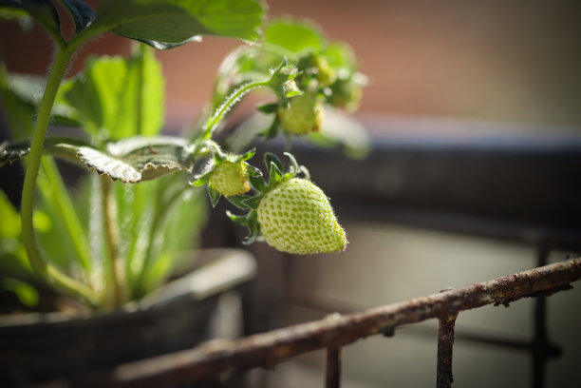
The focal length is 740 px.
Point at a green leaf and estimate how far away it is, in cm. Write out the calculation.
Location: (140, 158)
Edge pixels: (83, 161), (189, 155)
Size in pixels = sqrt((189 - 83)^2 + (161 - 155)^2) = 106 px
True size: about 3.0 cm
Depth = focal length * true size / size in pixels = 740 * 3.0 / 106 = 20.9 cm
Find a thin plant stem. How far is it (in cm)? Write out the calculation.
Location: (32, 180)
Edge pixels: (49, 281), (59, 47)
Size in pixels = sqrt((59 - 49)^2 + (281 - 47)^2) = 234 px
True size: about 6.5 cm
Depth = focal length * true size / size in pixels = 740 * 6.5 / 234 = 20.6 cm
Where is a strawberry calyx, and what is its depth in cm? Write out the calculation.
Location: (225, 173)
Edge pixels: (194, 185), (254, 152)
Size in pixels = sqrt((254 - 194)^2 + (185 - 152)^2) = 68 px
True size: about 1.8 cm
Depth = focal length * true size / size in pixels = 740 * 1.8 / 68 = 19.6 cm
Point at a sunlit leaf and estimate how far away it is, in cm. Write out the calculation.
Location: (118, 96)
Edge pixels: (57, 105), (163, 88)
Size in pixels = sqrt((163 - 57)^2 + (105 - 88)^2) = 107 px
True size: about 4.1 cm
Depth = focal length * true size / size in pixels = 740 * 4.1 / 107 = 28.4 cm
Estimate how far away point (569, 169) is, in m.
0.335
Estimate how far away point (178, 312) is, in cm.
28.3
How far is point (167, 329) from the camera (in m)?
0.279
